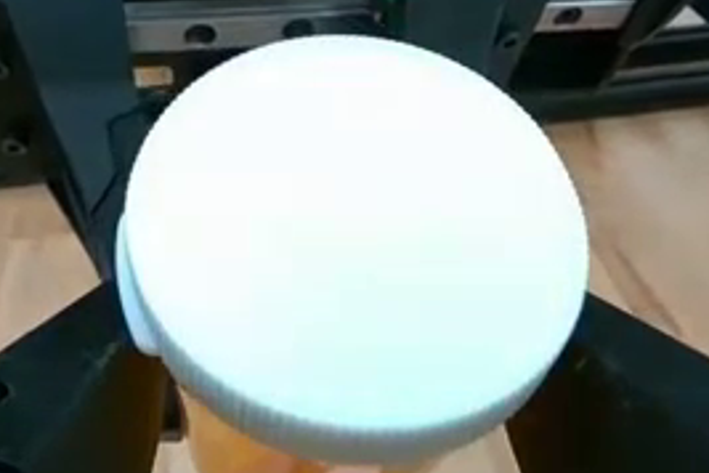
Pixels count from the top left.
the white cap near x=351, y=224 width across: 4 centimeters
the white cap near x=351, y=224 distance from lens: 8 centimeters
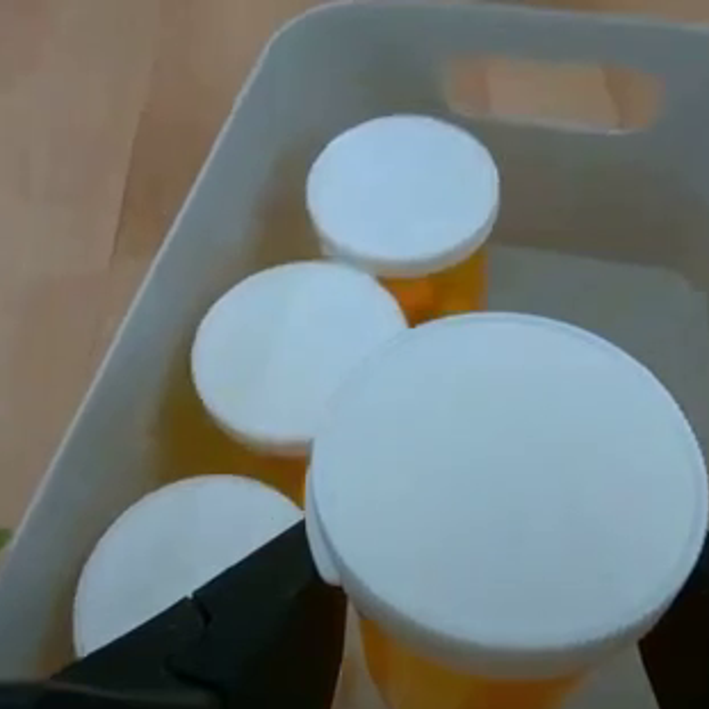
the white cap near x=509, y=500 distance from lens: 8 centimeters
